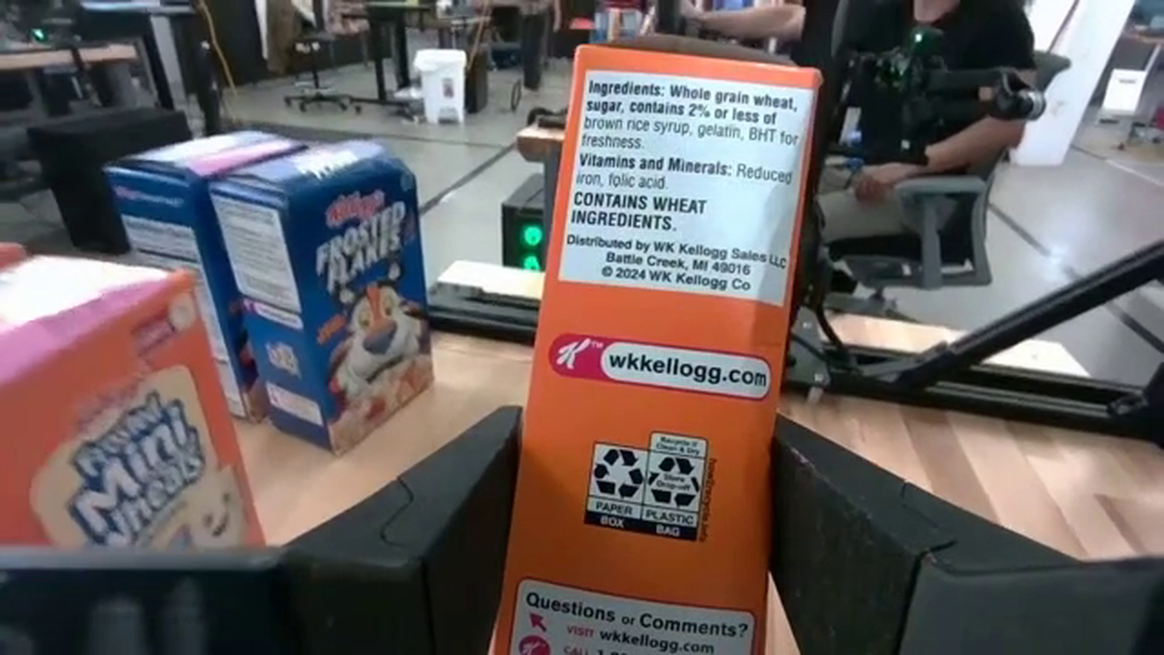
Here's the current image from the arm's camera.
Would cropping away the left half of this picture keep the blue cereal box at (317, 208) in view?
no
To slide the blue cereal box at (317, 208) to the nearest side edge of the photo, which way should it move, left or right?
left
